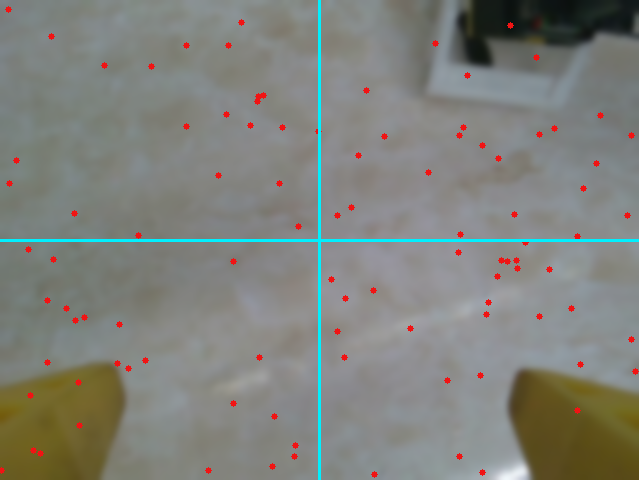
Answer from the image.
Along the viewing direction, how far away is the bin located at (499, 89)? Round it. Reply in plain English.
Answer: The bin located at (499, 89) lies at roughly 14 inches from the camera.
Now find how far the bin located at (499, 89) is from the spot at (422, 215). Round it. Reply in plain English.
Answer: Straight-line distance, the spot at (422, 215) to the bin located at (499, 89): 5 inches.
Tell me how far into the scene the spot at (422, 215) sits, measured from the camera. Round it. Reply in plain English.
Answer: The distance between the camera and the spot at (422, 215) comes out to 14 inches.
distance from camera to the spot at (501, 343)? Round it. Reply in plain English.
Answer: From the lens, the spot at (501, 343) is about 13 inches away.
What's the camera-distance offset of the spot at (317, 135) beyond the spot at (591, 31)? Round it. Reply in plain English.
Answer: From the camera, the spot at (317, 135) is more distant than the spot at (591, 31) by 4 inches.
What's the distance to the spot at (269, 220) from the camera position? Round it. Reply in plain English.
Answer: The photo places the spot at (269, 220) at a depth of 14 inches.
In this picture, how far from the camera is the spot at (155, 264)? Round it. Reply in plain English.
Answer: The spot at (155, 264) has a depth from the camera of 14 inches.
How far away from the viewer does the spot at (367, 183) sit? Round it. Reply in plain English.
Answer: Along the camera's viewing axis, the spot at (367, 183) is 14 inches out.
